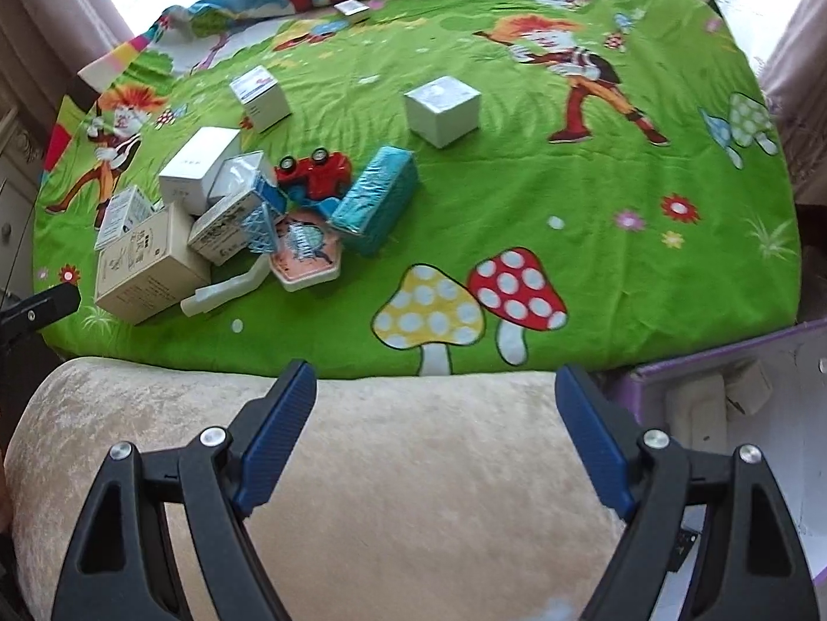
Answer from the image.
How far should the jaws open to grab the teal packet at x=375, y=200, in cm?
Close to 4 cm.
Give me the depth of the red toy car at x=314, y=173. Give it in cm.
The depth is 23 cm.
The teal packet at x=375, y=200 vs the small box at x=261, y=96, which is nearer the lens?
The teal packet is closer to the camera.
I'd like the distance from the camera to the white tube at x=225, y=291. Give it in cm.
22 cm from the camera.
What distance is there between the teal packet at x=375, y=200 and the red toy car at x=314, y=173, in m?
Around 0.06 m, point to point.
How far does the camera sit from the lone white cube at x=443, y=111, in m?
Looks like 0.24 m.
